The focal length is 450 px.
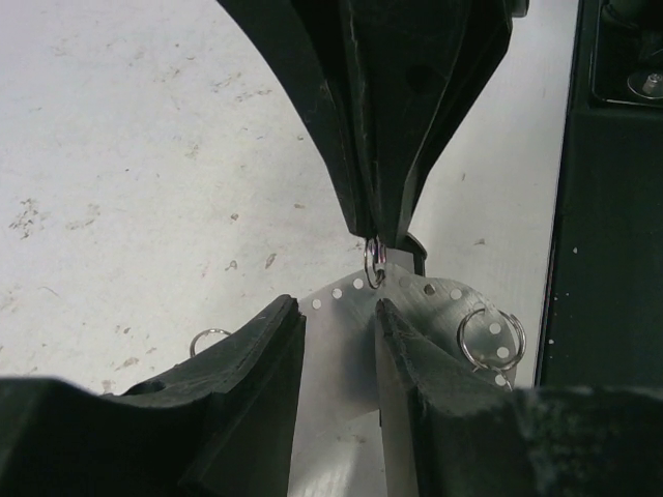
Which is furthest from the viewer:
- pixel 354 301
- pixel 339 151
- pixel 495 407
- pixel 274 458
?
pixel 354 301

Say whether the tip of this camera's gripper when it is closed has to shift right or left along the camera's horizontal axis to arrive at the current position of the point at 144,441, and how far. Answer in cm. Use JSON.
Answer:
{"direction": "left", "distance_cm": 2.1}

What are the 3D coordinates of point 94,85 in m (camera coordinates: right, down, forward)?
(-0.209, -0.145, 0.405)

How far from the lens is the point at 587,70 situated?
31.5 centimetres

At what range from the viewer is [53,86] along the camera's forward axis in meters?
0.42

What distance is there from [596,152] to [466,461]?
0.963 feet

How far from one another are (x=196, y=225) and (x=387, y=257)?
0.17 m

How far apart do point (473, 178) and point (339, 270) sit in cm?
10.5

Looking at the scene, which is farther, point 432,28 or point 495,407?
point 432,28

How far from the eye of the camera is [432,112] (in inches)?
3.98

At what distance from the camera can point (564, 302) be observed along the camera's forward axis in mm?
229

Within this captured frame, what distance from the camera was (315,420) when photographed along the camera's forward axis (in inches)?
6.81

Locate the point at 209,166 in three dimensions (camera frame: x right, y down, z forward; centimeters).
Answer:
(-8.7, -5.9, 32.7)

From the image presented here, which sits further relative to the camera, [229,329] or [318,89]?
[229,329]

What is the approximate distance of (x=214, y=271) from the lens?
0.28m

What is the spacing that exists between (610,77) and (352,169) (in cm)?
27.1

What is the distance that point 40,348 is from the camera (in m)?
0.27

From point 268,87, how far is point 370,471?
290 mm

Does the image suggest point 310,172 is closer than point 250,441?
No

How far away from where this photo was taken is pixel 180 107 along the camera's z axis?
369 mm

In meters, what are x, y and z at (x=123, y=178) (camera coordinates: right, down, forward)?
(-0.152, -0.051, 0.335)

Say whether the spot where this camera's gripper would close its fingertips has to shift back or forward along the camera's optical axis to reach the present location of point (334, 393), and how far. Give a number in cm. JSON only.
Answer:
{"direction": "forward", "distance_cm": 2.0}

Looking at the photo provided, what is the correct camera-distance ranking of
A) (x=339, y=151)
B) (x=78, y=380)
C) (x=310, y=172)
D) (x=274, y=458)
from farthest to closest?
1. (x=310, y=172)
2. (x=78, y=380)
3. (x=339, y=151)
4. (x=274, y=458)

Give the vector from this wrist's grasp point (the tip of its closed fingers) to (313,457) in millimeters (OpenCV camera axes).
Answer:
(-10, 80, 62)

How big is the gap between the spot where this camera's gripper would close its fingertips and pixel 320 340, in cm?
2.6

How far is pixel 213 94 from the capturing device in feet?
1.22

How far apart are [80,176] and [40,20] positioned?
0.868 feet
